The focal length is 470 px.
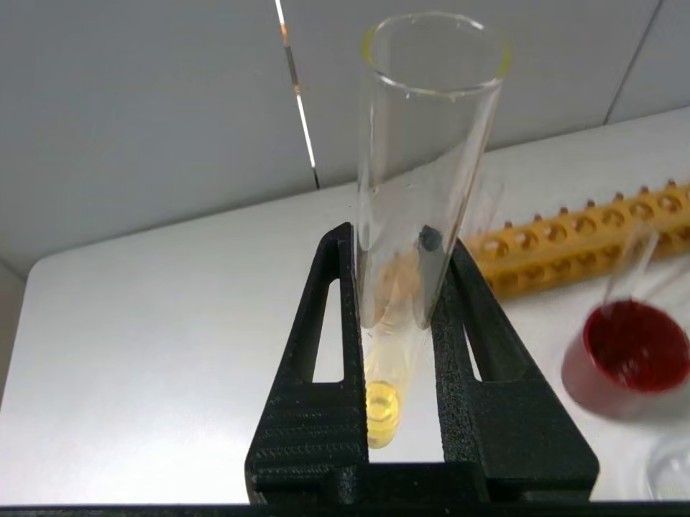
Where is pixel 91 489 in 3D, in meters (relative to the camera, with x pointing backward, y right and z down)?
(-0.444, -0.242, 0.220)

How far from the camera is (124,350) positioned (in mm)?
525

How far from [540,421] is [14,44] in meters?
0.498

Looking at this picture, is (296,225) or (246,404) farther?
(296,225)

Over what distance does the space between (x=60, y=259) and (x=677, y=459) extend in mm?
722

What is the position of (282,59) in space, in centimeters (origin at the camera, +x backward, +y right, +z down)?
(-47.8, -6.4, -20.6)

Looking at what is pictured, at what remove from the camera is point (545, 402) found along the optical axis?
0.075 metres

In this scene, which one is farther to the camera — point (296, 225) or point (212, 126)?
point (296, 225)

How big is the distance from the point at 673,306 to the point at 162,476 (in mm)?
548

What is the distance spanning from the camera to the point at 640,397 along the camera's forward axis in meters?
0.360

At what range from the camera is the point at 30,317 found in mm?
566

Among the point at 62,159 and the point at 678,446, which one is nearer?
the point at 678,446

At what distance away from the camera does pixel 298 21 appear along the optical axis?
0.450 m

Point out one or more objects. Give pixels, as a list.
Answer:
- tube (425, 143)

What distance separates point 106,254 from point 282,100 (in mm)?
310

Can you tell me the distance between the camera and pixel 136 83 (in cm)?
45.5

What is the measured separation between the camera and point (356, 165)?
0.615 meters

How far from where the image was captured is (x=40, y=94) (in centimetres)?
43.7
